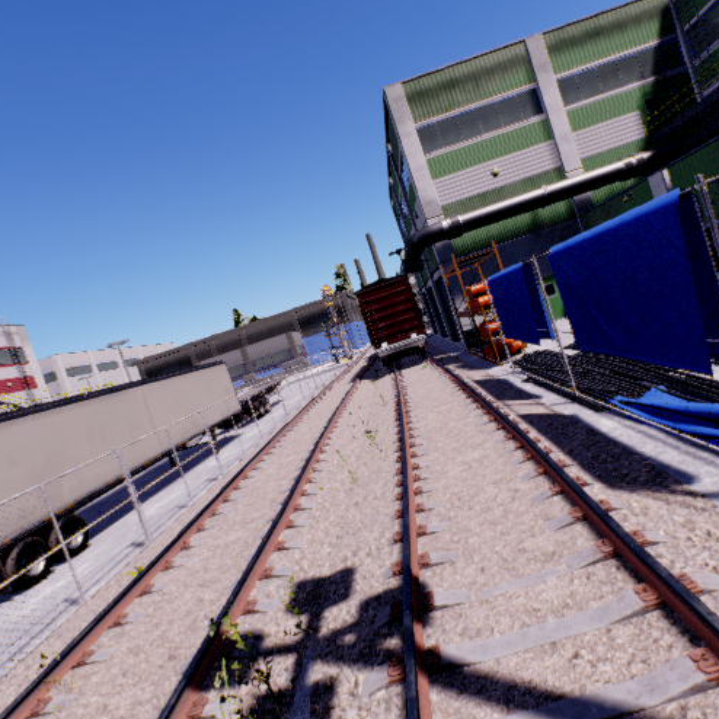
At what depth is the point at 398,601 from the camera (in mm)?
4667

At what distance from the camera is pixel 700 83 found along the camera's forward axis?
921 inches

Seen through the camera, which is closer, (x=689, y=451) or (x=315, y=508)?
(x=689, y=451)

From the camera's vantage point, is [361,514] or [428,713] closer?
[428,713]

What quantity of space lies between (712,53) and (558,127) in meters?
8.00

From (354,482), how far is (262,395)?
2399 centimetres

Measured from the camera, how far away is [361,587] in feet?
17.6

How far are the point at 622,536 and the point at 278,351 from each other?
76321mm

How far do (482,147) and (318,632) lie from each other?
25733mm

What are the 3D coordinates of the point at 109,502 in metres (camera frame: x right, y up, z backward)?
(-9.42, -5.41, -18.58)

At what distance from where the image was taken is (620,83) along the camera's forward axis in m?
24.1

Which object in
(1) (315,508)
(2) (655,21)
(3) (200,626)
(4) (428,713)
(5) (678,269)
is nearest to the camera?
(4) (428,713)

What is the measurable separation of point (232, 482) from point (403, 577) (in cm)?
793

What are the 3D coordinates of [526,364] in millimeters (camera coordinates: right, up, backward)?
(5378, -141, -14613)

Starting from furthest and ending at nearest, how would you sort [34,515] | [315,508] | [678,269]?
[34,515] > [315,508] > [678,269]

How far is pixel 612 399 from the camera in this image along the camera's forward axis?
8.44 m

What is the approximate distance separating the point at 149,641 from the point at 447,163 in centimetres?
2513

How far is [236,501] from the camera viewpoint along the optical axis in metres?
10.6

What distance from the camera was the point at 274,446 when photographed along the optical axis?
1552 centimetres

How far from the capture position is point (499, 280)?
40.7ft

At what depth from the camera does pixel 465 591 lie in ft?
15.0

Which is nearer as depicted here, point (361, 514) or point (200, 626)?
point (200, 626)

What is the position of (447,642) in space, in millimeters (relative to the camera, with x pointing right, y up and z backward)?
(766, -2409, -4017)
